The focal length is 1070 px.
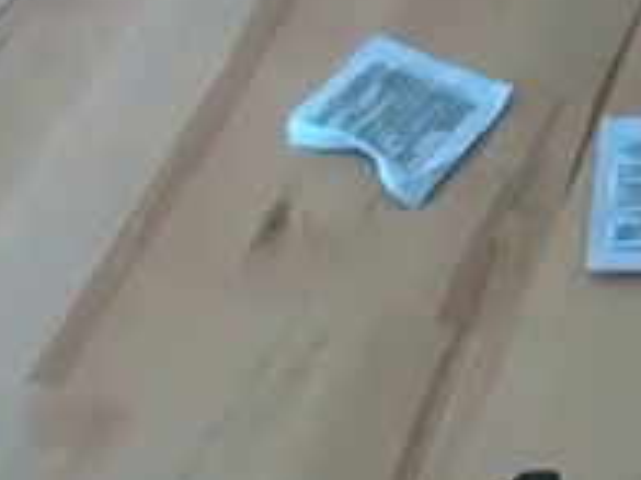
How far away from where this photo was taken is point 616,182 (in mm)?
302

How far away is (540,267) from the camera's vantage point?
0.29 m

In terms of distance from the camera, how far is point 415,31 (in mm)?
364

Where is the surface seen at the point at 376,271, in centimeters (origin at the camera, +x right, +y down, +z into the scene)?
(1.7, 0.9, 31.2)

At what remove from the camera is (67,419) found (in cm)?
31.7

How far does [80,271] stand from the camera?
13.69 inches

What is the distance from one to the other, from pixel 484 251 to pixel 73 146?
14.8 centimetres

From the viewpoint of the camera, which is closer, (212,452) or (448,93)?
(212,452)

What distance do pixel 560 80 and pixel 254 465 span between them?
14.9cm

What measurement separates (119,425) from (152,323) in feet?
0.11

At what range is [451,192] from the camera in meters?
0.32

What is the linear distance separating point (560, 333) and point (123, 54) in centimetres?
19.5

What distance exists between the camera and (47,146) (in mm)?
384

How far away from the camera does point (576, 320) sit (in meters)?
0.28

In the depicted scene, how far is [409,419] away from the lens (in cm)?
28.1

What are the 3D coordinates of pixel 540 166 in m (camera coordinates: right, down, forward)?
(0.065, -0.022, 0.315)

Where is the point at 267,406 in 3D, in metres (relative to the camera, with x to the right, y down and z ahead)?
(-0.013, 0.045, 0.298)

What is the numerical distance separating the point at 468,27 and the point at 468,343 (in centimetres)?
12.0

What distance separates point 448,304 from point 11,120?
0.18 metres
